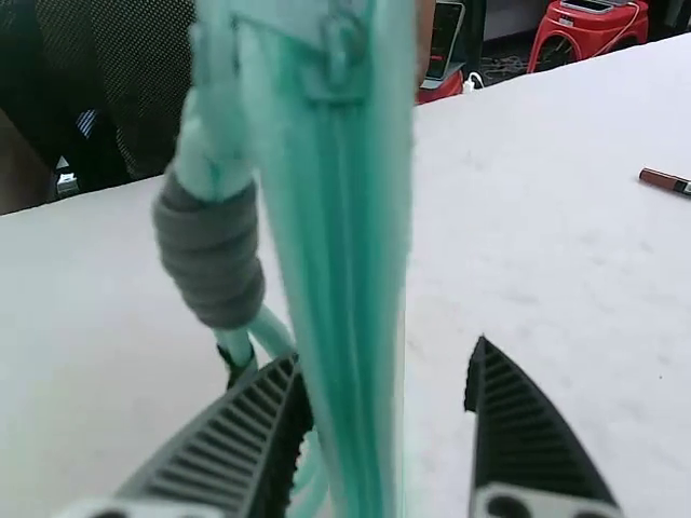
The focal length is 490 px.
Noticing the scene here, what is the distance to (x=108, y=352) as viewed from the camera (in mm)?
315

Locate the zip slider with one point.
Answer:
[340, 49]

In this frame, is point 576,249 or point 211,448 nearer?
point 211,448

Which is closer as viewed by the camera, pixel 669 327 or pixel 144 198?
pixel 669 327

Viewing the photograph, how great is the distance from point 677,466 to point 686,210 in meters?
0.175

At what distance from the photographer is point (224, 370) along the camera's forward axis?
0.287m

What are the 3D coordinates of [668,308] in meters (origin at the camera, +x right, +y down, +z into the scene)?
(0.174, 0.024, 0.262)

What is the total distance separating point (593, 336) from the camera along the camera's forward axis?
0.258 m

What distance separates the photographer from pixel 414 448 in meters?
0.233

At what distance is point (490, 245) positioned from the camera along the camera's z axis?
319 millimetres

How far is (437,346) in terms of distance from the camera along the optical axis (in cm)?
27.1

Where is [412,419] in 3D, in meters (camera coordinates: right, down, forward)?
(0.034, 0.078, 0.244)

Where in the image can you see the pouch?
[336,236]

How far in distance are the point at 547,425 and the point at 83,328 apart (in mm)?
326

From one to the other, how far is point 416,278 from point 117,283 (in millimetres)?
220

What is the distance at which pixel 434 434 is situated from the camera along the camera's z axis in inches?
9.29

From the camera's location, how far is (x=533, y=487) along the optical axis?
0.081 m

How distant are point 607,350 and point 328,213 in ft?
0.732

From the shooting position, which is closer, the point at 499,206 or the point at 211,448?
the point at 211,448
